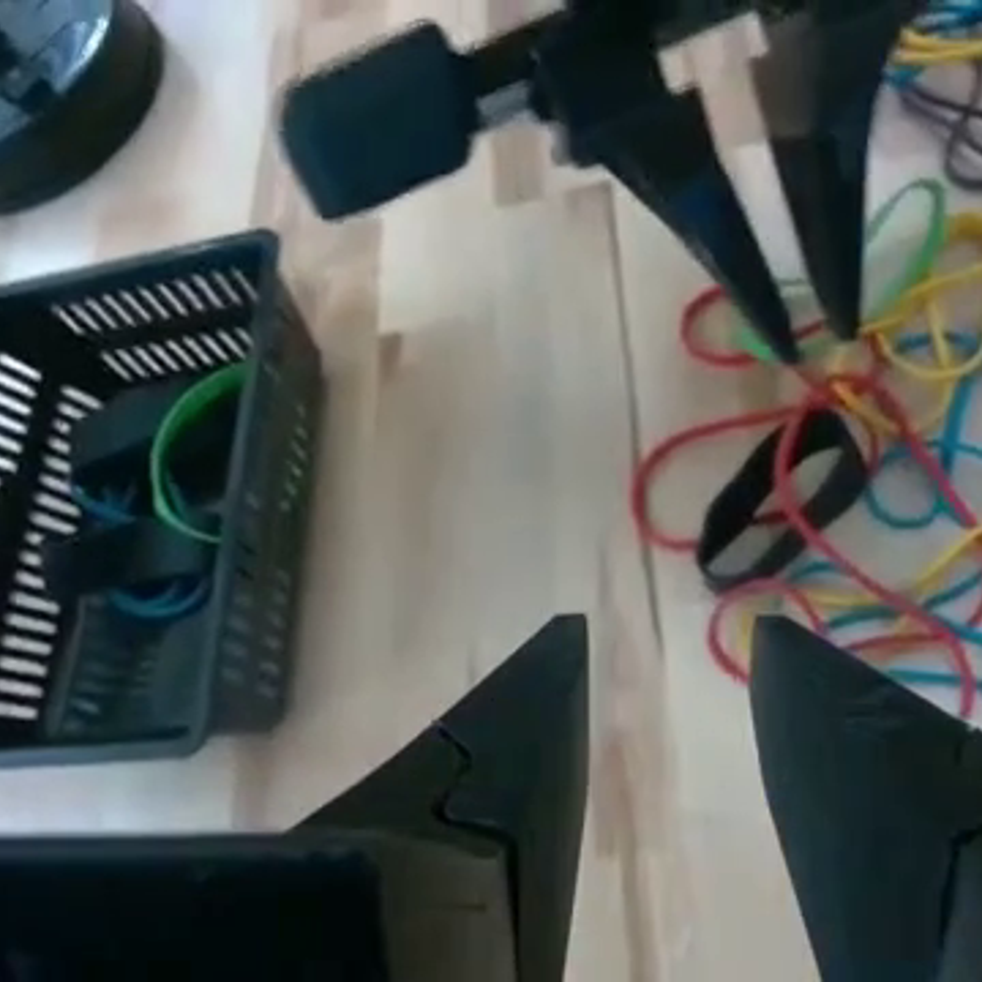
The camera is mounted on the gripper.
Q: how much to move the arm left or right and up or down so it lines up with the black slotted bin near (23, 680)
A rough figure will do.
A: 19 centimetres left / 9 centimetres down
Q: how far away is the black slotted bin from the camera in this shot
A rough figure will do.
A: 27 centimetres
